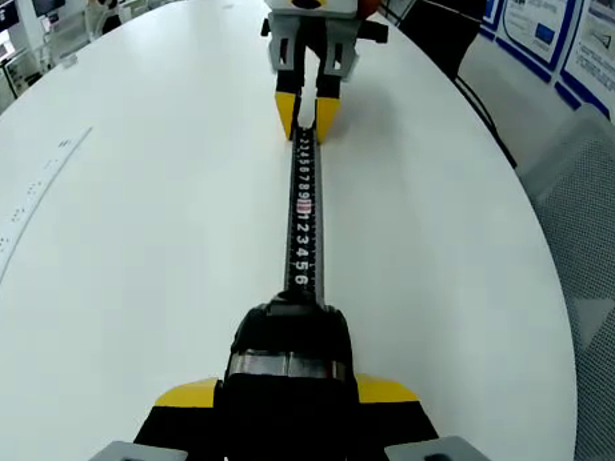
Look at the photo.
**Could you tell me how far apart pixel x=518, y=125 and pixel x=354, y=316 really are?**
~182.3 cm

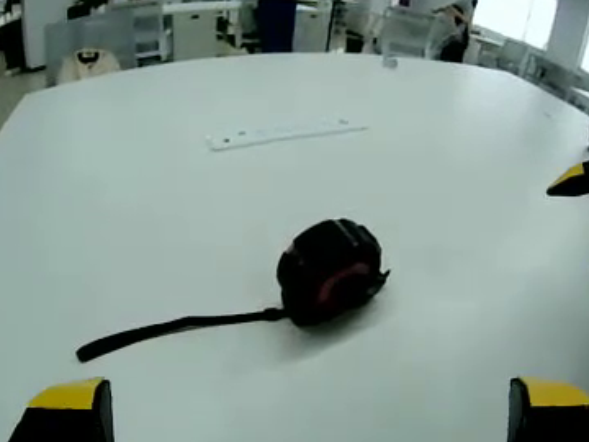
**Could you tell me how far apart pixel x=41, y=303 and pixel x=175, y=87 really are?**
~61.9 cm

